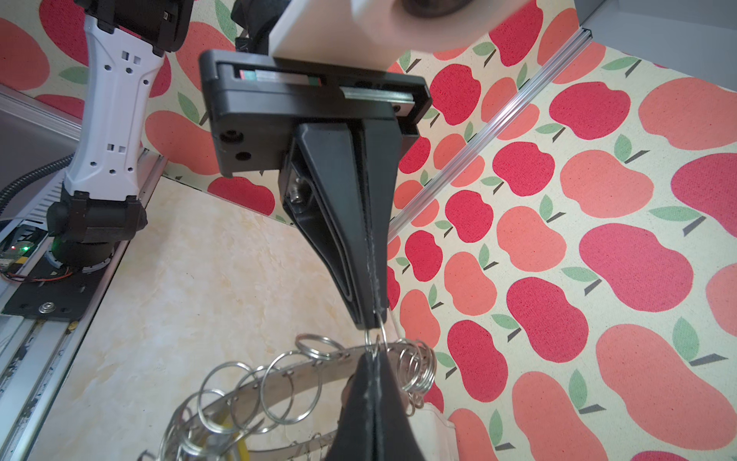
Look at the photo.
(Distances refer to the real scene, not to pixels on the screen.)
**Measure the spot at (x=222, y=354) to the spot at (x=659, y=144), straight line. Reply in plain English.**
I'd say 0.99 m.

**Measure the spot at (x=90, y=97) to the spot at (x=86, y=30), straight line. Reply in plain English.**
I'd say 0.07 m.

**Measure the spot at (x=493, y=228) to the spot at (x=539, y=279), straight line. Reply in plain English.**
I'd say 0.18 m.

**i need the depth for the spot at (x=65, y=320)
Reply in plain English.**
0.35 m.

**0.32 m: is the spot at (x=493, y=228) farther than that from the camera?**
yep

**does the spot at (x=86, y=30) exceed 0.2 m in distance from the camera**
yep

